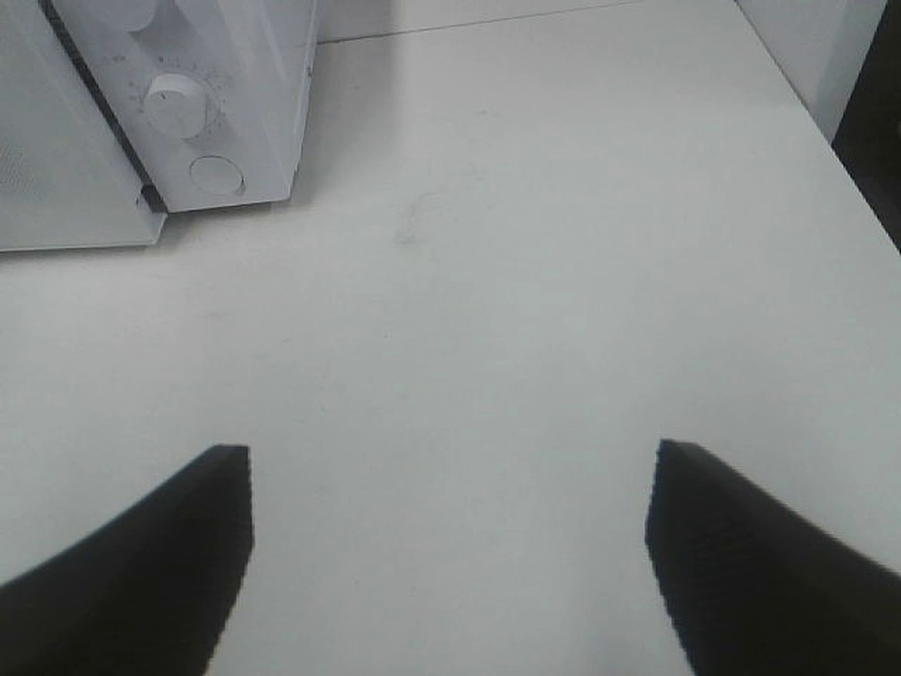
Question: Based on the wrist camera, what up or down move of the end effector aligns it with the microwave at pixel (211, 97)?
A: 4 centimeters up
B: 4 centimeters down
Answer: A

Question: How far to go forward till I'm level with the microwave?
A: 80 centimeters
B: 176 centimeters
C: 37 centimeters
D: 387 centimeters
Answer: C

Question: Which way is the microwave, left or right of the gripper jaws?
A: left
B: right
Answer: A

